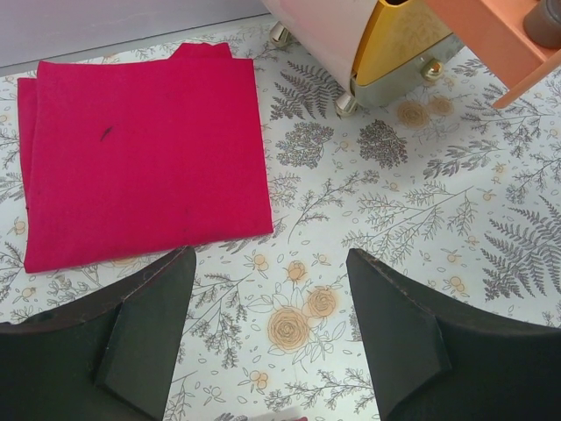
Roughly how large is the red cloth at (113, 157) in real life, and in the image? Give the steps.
True span: about 25.3 cm
Endpoints: (22, 169), (262, 140)
Apparent span = sqrt((262 - 22)^2 + (169 - 140)^2) = 242 px
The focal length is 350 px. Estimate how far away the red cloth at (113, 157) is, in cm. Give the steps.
Depth = focal length * true span / apparent span = 350 * 25.3 / 242 = 36.6 cm
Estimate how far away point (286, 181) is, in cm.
37.5
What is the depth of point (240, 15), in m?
0.461
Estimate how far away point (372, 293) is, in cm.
11.5
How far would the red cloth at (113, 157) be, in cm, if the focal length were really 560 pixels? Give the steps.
Depth = focal length * true span / apparent span = 560 * 25.3 / 242 = 58.5 cm
